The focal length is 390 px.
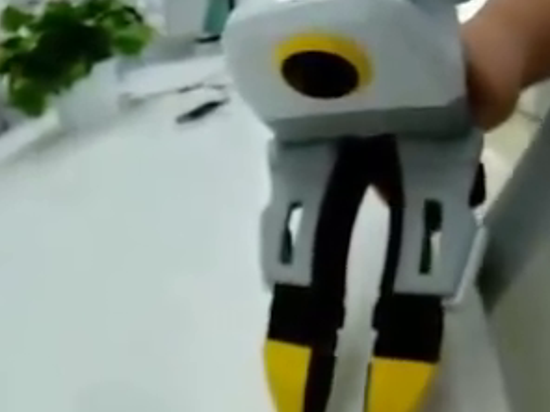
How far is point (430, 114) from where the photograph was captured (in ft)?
0.397

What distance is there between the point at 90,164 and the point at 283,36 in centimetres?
48.8

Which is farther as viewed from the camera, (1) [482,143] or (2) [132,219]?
(2) [132,219]

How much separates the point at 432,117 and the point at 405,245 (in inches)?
1.76

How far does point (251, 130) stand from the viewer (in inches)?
20.66

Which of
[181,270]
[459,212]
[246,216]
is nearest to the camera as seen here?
[459,212]

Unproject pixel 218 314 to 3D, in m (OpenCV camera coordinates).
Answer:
(-0.032, 0.060, 0.214)

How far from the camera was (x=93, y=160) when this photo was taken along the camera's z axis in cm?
52.6

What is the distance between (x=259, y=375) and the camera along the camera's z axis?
173 millimetres

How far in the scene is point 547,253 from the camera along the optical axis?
0.194m

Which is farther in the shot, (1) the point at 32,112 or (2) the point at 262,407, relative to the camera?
(1) the point at 32,112

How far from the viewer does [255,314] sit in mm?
211

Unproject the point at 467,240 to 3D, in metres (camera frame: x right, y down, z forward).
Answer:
(0.063, 0.009, 0.119)

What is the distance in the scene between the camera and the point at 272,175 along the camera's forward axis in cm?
16.6

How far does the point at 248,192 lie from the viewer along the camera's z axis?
35.1cm

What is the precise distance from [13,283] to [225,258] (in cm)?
18.8

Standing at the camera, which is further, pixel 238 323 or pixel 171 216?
pixel 171 216

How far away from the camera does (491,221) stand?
0.785 feet

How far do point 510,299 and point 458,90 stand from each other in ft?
0.530

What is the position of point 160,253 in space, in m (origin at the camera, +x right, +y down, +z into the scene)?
(-0.083, 0.032, 0.279)

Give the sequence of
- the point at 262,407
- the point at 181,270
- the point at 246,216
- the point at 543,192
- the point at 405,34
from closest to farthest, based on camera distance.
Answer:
the point at 405,34 → the point at 262,407 → the point at 543,192 → the point at 181,270 → the point at 246,216

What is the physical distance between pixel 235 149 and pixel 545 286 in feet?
1.176

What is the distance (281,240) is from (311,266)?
0.017m
